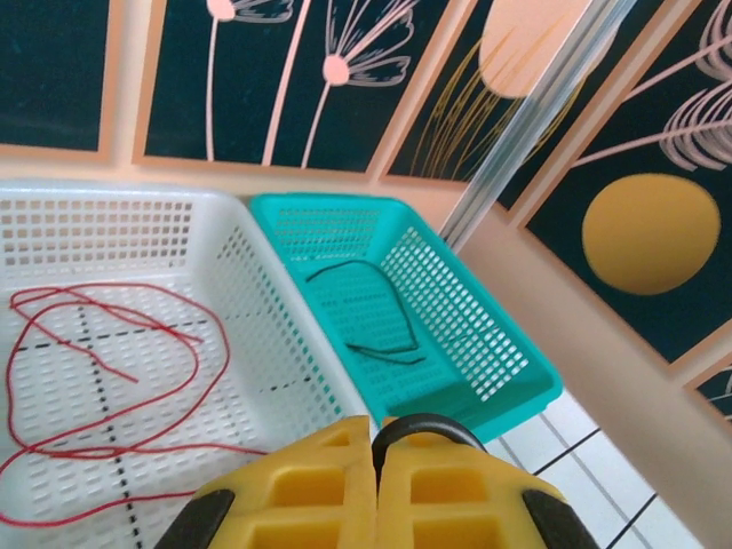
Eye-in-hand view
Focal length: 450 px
- Find the depth of the point at 216,450. Roughly is fine. Say it as you would aloud.
- Fifteen inches
- Find the distance between the white basket near 257,309 and the camera. Roughly is fine. Say it as you would aloud.
- Eighteen inches
- Which has the larger depth value, the point at 45,390 or the teal basket near 480,332?
- The teal basket near 480,332
- The white basket near 257,309 and the teal basket near 480,332: distance? Roughly is fine. Say it as you would aloud.
- Eleven inches
- Camera-to-point at 395,370 range? Roughly is fine. Say it as you would aloud.
- Twenty-two inches
- What's nearer the camera in this picture, the point at 611,162 or the point at 209,389?
- The point at 209,389
